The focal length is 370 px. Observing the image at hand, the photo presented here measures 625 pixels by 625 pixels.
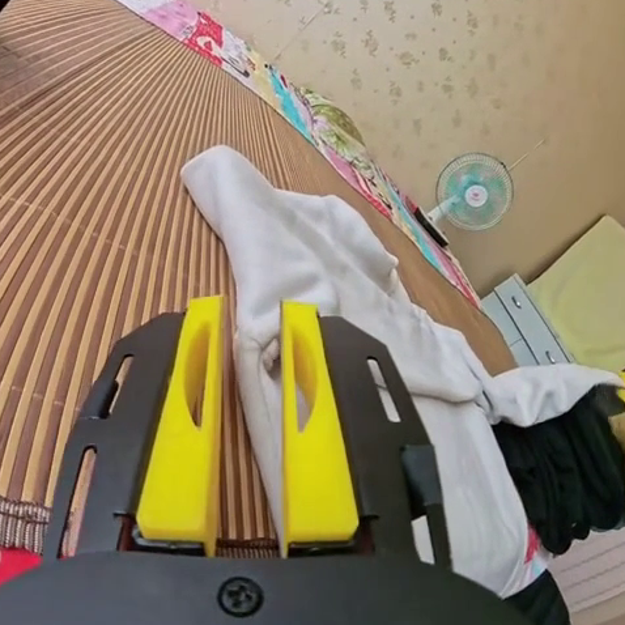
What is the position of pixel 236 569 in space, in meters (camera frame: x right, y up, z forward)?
(-0.011, -0.040, 0.049)

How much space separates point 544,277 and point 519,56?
5.060ft

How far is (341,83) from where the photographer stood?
4.810 feet

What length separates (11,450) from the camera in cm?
9.4

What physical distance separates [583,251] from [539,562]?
244.6cm

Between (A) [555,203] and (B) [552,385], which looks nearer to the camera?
(B) [552,385]

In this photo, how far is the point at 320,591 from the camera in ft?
0.156

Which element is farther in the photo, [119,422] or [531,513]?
[531,513]

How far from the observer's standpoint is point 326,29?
1281 millimetres

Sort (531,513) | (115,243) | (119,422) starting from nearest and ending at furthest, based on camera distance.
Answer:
(119,422) → (115,243) → (531,513)

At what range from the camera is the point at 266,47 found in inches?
51.09

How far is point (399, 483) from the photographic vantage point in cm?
7.2

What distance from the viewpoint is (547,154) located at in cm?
185.5

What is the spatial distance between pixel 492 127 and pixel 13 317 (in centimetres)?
215.8

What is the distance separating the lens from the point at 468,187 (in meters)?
1.658

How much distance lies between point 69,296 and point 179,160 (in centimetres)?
21.5

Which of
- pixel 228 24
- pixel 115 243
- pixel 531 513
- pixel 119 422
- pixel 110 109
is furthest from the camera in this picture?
pixel 228 24

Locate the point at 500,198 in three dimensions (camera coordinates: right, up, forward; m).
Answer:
(0.921, 0.543, 1.638)

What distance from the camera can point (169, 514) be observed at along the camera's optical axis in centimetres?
6.0

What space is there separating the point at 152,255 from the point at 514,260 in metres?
2.730

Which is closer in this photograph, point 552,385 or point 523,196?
point 552,385

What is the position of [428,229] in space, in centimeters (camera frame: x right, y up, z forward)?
(57.2, 40.1, 175.2)

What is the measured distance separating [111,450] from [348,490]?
50mm
